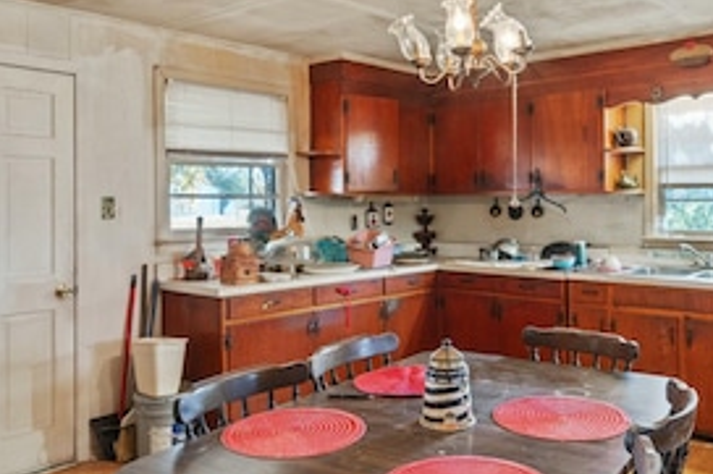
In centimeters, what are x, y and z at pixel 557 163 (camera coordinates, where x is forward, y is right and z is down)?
(489, 143, -52)

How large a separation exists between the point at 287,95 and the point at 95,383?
218 cm

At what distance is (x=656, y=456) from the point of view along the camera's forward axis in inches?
58.9

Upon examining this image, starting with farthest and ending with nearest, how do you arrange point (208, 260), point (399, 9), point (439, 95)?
point (439, 95) → point (208, 260) → point (399, 9)

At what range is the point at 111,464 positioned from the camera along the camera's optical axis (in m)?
4.04

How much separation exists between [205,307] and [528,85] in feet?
8.90

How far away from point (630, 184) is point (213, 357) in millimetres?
2887

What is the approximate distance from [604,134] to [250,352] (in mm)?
2666

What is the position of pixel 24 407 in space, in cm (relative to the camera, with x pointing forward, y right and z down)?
(387, -168, 86)

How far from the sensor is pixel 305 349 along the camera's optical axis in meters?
4.32

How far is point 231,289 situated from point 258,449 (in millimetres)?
2134

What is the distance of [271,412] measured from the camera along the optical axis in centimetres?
219

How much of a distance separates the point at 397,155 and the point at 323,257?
1.03 m

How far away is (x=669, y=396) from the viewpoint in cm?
199

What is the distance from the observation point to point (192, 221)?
14.9ft

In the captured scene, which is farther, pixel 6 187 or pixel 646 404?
pixel 6 187

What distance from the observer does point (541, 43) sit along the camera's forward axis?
14.9ft

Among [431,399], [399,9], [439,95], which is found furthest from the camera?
[439,95]

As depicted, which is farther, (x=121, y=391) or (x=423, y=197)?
(x=423, y=197)

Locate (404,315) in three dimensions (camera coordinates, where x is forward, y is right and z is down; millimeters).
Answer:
(4932, 358, 528)

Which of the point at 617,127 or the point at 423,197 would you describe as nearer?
the point at 617,127

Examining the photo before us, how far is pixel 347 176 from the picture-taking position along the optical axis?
500 cm

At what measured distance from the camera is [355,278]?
15.0ft
